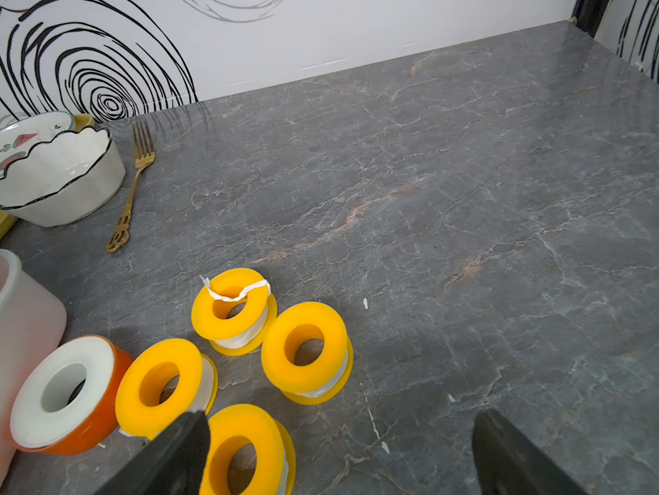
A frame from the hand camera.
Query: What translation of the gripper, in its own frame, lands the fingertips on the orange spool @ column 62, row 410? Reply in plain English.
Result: Go 183 millimetres left, 93 millimetres down and 74 millimetres forward.
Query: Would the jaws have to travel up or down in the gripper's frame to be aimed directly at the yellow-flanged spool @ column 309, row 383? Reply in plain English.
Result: The gripper should go down.
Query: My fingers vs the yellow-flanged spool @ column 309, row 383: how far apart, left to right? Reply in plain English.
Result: It comes to 19 millimetres left.
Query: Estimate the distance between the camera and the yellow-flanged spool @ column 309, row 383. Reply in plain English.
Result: I'd estimate 187 millimetres.
